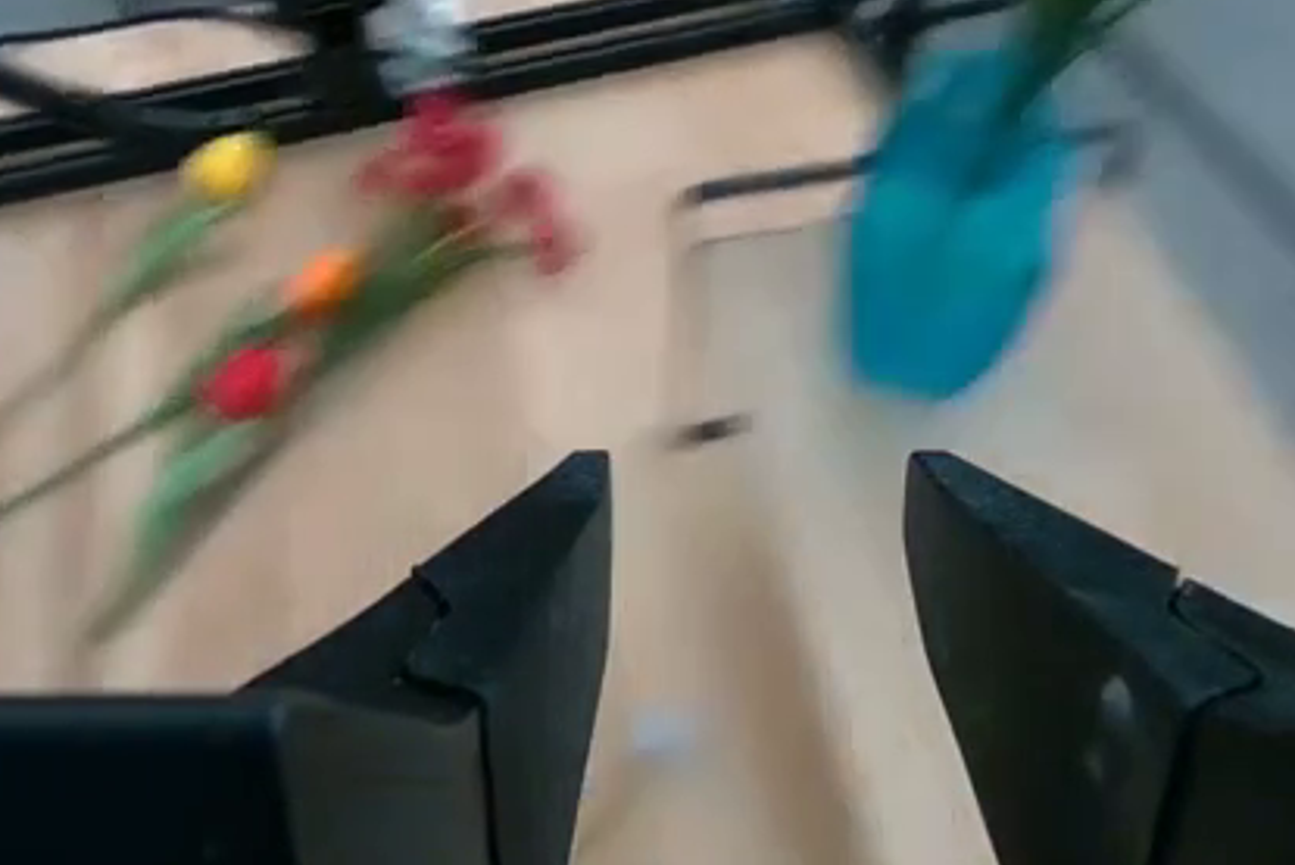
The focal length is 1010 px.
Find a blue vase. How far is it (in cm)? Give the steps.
Position in the image: (968, 182)
Endpoints: (857, 202), (1049, 243)
Span in the image = √((1049 − 857)² + (243 − 202)²) = 196 px
True span ≈ 6.2 cm
Distance = focal length × true span / span in the image = 1010 × 6.2 / 196 = 31.9 cm
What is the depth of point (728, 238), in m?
0.445
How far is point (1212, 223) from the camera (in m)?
1.813
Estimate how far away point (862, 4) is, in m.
0.781
